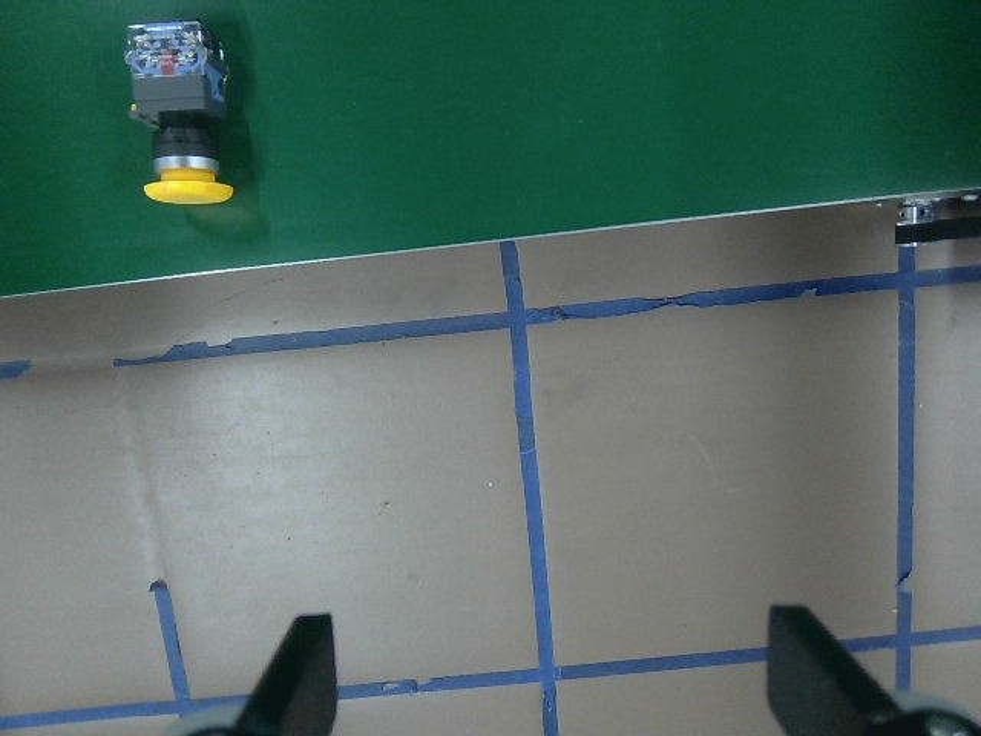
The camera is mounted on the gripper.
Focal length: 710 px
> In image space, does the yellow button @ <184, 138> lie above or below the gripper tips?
Above.
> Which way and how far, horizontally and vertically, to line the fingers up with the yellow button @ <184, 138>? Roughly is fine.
16 centimeters left, 15 centimeters up.
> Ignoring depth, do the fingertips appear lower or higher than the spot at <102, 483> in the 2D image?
Lower.
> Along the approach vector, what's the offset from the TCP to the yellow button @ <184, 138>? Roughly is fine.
Approx. 19 centimeters.
